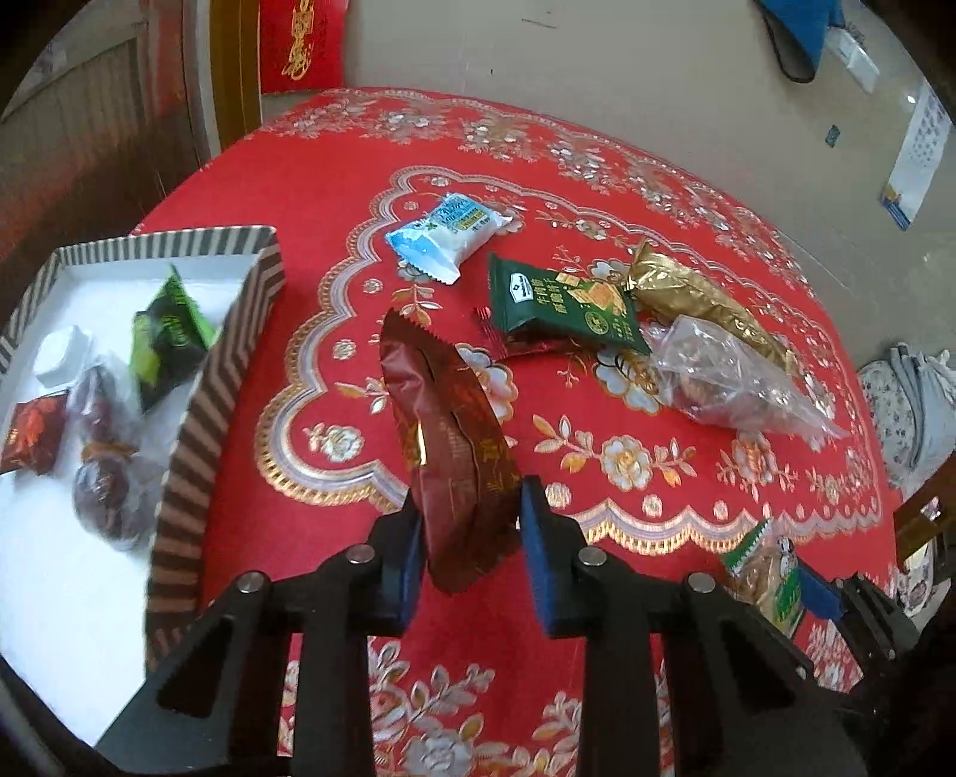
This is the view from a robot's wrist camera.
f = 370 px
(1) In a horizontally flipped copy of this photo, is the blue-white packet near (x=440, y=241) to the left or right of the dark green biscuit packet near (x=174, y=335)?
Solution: Left.
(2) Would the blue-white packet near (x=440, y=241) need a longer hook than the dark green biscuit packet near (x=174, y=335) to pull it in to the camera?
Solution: Yes.
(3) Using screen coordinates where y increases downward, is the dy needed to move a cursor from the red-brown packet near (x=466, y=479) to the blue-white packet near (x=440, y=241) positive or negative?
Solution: Negative.
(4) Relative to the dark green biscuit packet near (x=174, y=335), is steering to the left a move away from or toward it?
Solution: Toward.
